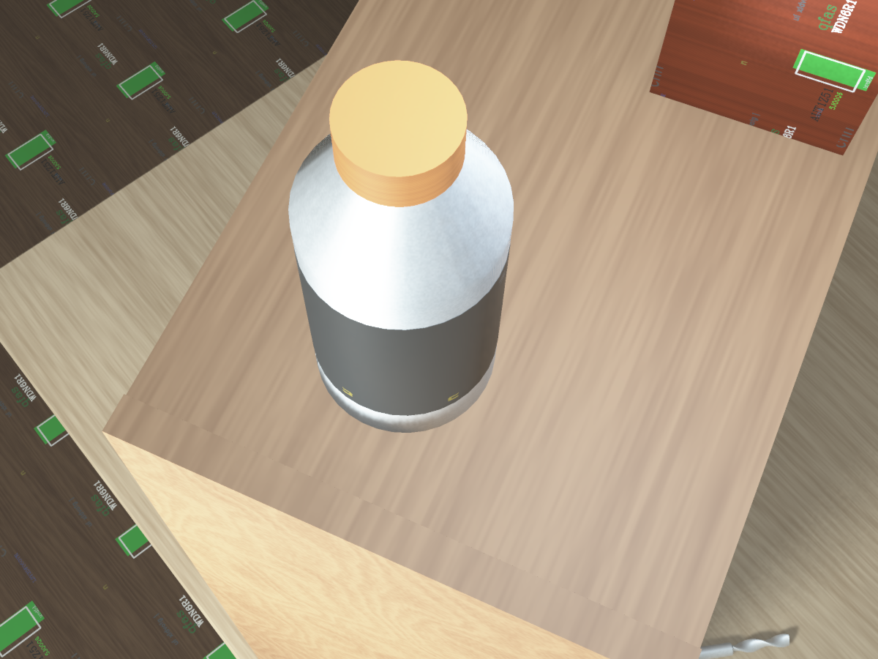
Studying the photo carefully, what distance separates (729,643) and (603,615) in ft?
2.019

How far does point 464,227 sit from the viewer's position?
29.3 cm

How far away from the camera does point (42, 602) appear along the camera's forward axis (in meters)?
1.878

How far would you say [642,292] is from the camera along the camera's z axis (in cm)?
39.9

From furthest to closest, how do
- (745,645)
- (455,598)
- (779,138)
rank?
(745,645)
(779,138)
(455,598)

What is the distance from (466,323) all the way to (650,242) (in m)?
0.109

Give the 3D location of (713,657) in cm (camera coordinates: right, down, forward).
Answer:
(20.1, 24.0, 92.7)

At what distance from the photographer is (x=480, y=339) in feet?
1.113

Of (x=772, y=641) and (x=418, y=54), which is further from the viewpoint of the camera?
(x=772, y=641)

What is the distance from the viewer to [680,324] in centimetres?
39.5

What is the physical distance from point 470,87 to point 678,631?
19.2 cm

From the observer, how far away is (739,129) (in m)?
0.425

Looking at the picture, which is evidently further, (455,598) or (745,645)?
(745,645)

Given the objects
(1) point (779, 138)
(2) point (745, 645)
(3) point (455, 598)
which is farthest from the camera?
(2) point (745, 645)

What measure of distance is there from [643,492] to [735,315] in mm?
66

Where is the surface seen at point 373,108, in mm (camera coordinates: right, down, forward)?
(-14, -48, 276)

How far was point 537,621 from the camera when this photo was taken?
14.02 inches

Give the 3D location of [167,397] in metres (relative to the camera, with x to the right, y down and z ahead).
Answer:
(-0.082, 0.020, 0.383)

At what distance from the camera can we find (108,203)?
1086mm

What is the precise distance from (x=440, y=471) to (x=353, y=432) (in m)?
0.029

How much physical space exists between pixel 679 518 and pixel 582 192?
11.2 cm

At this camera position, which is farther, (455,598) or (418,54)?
(418,54)

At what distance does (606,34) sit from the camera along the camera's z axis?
17.33 inches
